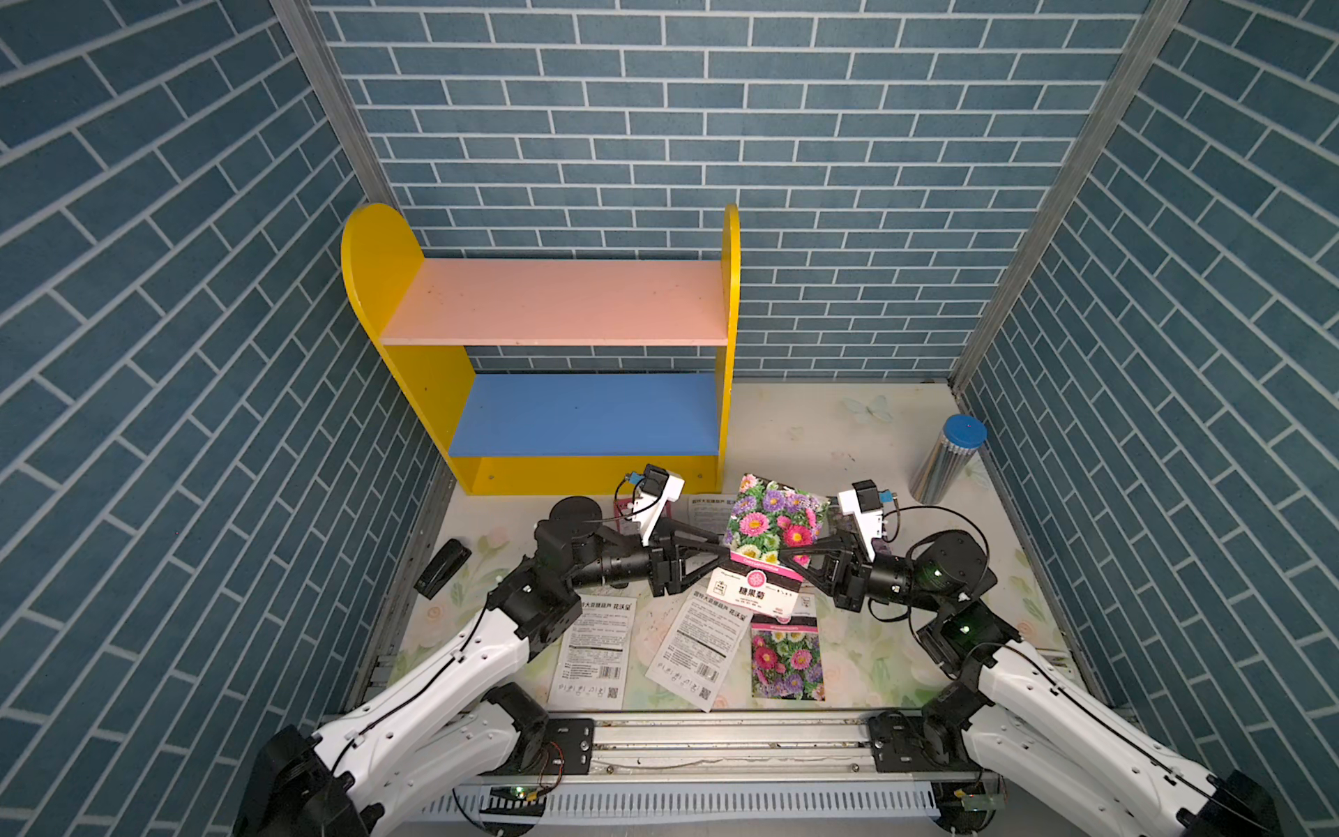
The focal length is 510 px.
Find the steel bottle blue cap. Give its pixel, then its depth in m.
(950, 452), 0.901 m
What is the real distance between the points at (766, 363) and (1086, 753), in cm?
90.1
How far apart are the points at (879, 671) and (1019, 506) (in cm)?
50.2
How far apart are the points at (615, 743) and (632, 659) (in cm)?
11.8
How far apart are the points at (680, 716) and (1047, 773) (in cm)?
47.6
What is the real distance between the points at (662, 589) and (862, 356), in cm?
84.0
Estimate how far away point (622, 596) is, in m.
0.901
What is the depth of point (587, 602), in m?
0.889
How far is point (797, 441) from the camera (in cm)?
113.0
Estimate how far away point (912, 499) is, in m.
1.030
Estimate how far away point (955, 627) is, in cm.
59.0
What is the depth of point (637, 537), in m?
0.629
